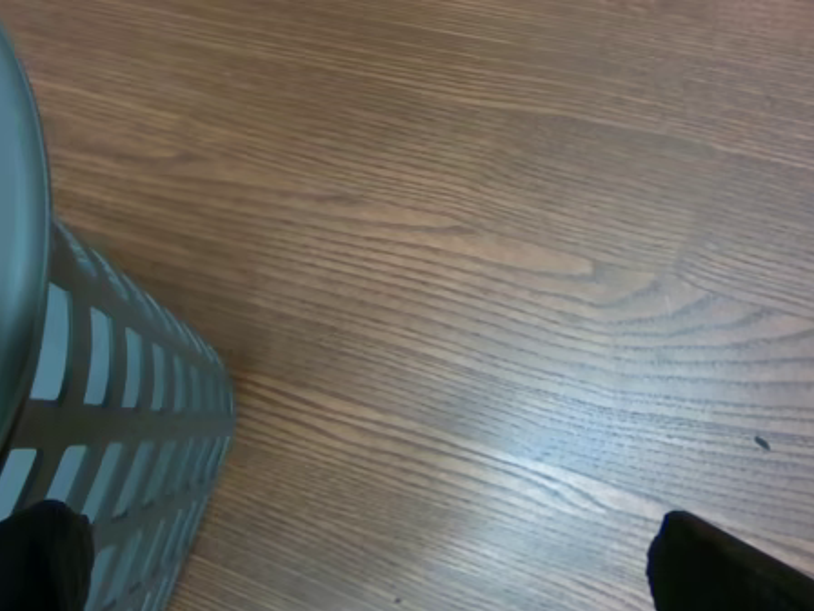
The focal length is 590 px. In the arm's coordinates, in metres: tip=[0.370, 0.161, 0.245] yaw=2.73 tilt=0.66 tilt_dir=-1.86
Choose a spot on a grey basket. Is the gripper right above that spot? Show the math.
Grey basket: at (2, 384)
Going straight down, the gripper lands at: (401, 472)
Error right in the picture ≈ -0.046 m
Error up in the picture ≈ 0.021 m
Picture right, in the arm's axes = (cos(yaw), sin(yaw)) = (cos(2.73), sin(2.73)) = (-0.916, 0.400)
Picture up, in the arm's axes = (-sin(yaw), cos(yaw)) = (-0.400, -0.916)
Move = error right × picture right + error up × picture up = -0.046 × (-0.916, 0.400) + 0.021 × (-0.400, -0.916) = (0.034, -0.038) m
New position = tip + move = (0.370, 0.161) + (0.034, -0.038) = (0.404, 0.123) m
Length of the move = √(0.034² + (-0.038)²) = 0.051 m
Lined up (within 0.02 m)? 0.051 ≥ 0.02, so no
